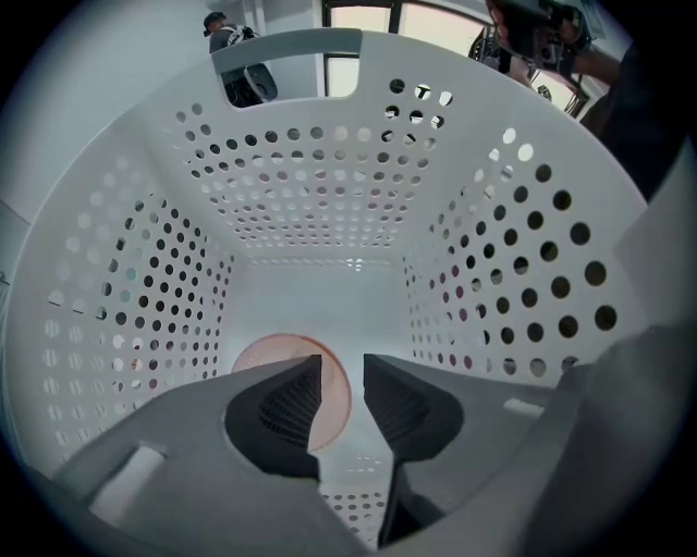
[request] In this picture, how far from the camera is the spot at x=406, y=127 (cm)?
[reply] 12.0 centimeters
